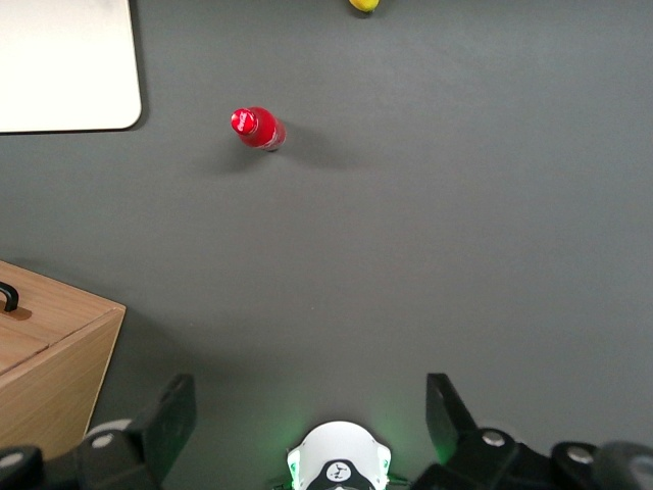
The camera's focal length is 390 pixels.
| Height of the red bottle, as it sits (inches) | 7.0 |
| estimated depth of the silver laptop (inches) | 23.5 |
